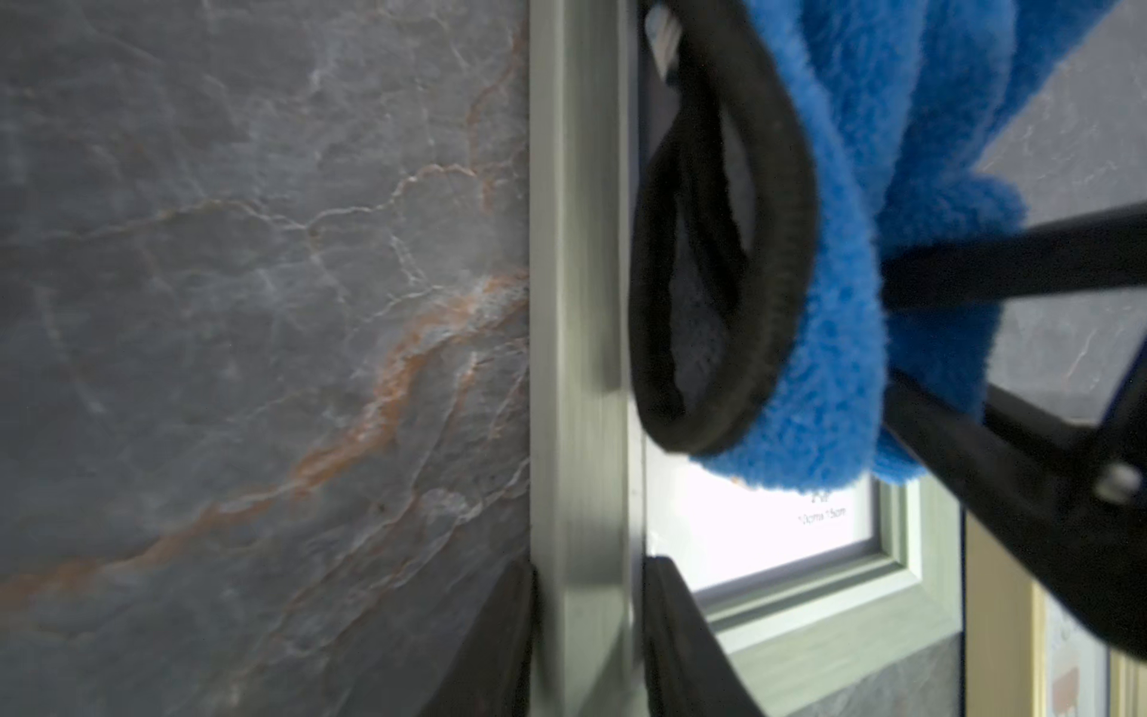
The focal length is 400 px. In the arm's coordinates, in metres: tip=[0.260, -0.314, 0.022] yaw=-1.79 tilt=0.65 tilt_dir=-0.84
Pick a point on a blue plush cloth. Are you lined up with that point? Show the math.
Blue plush cloth: at (910, 78)
Where the gripper would land, going straight down: (576, 580)
Gap right in the image ≈ 0.036 m
Gap up in the image ≈ 0.091 m
Image right, in the arm's axes = (cos(yaw), sin(yaw)) = (cos(-1.79), sin(-1.79)) = (-0.217, -0.976)
Image up, in the arm's axes = (-sin(yaw), cos(yaw)) = (0.976, -0.217)
Move = gap right × image right + gap up × image up = 0.036 × (-0.217, -0.976) + 0.091 × (0.976, -0.217) = (0.081, -0.055) m
New position = tip + move = (0.260, -0.314) + (0.081, -0.055) = (0.341, -0.369) m
Distance to move = √(0.081² + (-0.055)²) = 0.098 m
Lined up (within 0.02 m)? 0.098 ≥ 0.02, so no
